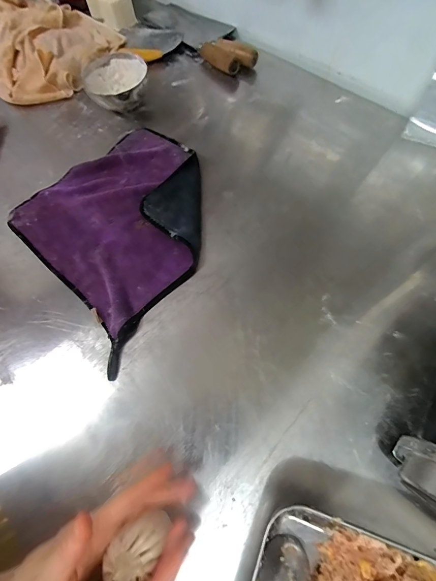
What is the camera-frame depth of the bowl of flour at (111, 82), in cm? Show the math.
Edges: (82, 81), (146, 81)
Physical size across the view ≈ 11.6 cm
Size in pixels = 146 − 82 = 64 px
Focal length ≈ 290 px
Depth = focal length × physical size ÷ size in pixels = 290 × 11.6 ÷ 64 = 52.6 cm
